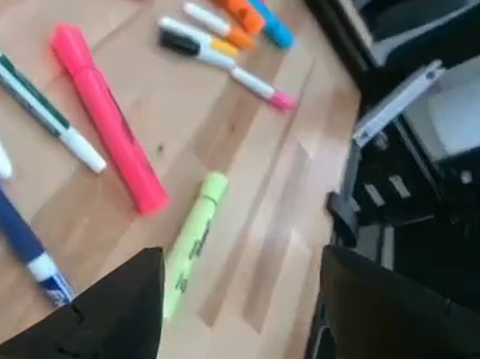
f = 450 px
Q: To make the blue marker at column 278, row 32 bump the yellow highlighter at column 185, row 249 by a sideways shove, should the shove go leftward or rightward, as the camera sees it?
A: leftward
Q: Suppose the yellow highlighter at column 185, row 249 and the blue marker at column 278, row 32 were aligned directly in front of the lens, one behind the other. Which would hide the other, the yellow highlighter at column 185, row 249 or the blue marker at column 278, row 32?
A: the yellow highlighter
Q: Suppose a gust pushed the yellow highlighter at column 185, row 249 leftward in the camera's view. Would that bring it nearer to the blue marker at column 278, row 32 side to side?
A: no
